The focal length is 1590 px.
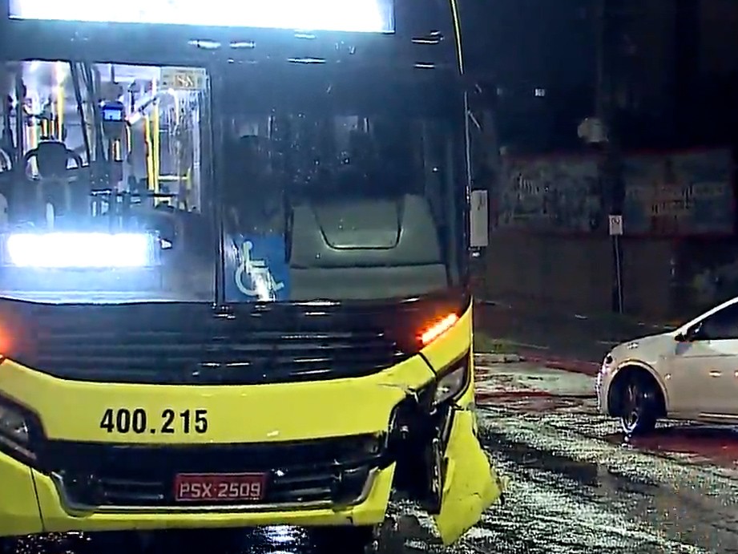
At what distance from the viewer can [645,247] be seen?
30.9 ft

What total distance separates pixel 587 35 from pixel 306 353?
4.87 m

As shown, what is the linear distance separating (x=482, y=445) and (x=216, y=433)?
2343mm

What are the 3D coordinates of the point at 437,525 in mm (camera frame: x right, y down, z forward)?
(284, 1041, 6659)

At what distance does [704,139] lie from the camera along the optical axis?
13.4 m

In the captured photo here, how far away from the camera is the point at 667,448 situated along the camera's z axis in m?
11.4

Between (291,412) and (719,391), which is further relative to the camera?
(719,391)

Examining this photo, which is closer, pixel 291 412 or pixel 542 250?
pixel 291 412

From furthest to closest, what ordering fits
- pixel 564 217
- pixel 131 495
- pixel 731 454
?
pixel 731 454 > pixel 564 217 > pixel 131 495

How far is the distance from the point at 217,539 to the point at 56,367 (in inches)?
36.6

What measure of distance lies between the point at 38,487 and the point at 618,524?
3761 mm

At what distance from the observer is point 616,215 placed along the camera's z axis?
8795mm

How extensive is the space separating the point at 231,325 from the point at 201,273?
0.22 m

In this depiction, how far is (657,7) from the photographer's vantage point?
18.9 meters

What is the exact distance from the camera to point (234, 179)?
19.4ft

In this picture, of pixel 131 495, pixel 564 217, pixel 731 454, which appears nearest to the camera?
pixel 131 495

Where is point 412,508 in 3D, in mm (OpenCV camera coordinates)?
(175, 941, 6467)

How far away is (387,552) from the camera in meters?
6.36

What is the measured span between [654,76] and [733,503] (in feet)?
28.1

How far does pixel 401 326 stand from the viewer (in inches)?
246

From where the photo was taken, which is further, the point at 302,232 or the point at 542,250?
the point at 542,250

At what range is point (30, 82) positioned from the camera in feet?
19.9

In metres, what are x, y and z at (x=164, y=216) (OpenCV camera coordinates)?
(-0.74, -0.22, 5.88)
